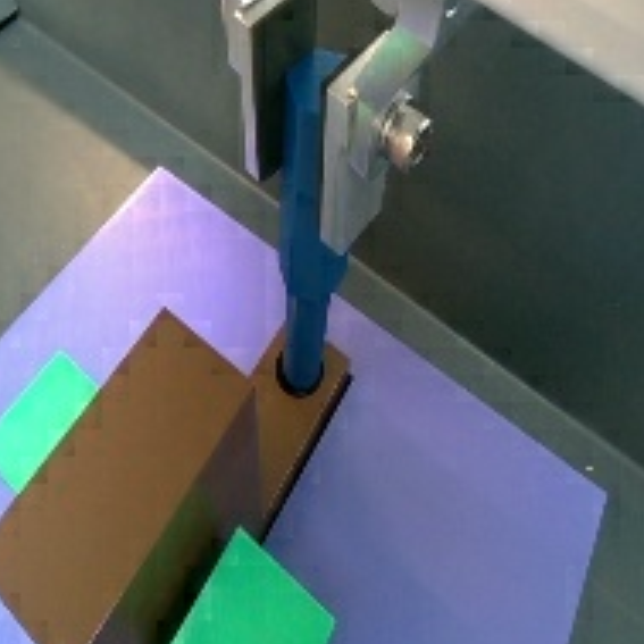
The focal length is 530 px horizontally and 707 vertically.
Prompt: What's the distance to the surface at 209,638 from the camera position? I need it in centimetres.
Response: 12.5 cm

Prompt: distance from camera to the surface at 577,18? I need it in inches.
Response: 2.5 in

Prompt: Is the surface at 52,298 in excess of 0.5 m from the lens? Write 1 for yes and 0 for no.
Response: 0

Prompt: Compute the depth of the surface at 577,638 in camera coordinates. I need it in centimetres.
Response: 23.9 cm

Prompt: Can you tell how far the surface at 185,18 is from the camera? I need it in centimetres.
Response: 31.7 cm

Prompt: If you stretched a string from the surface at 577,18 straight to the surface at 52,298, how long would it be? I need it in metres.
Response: 0.223 m

